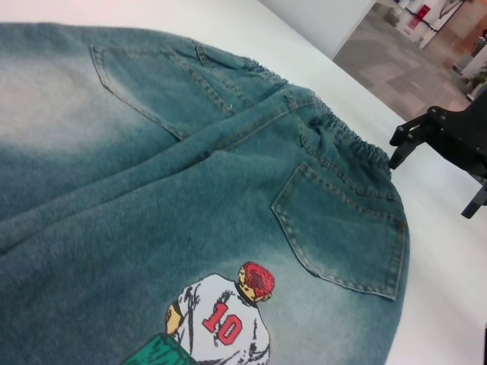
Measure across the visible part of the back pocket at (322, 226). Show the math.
True span ~ 12.4 cm
Edge pixels: (276, 199), (400, 272)
Apparent span = sqrt((400 - 276)**2 + (272 - 199)**2) = 144 px
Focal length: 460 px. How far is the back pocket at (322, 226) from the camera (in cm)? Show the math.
Distance = focal length * true span / apparent span = 460 * 12.4 / 144 = 39.6 cm
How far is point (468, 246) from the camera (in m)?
0.541
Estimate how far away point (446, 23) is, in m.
6.009
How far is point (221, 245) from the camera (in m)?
0.301
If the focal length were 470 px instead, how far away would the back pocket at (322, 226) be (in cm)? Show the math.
Distance = focal length * true span / apparent span = 470 * 12.4 / 144 = 40.5 cm
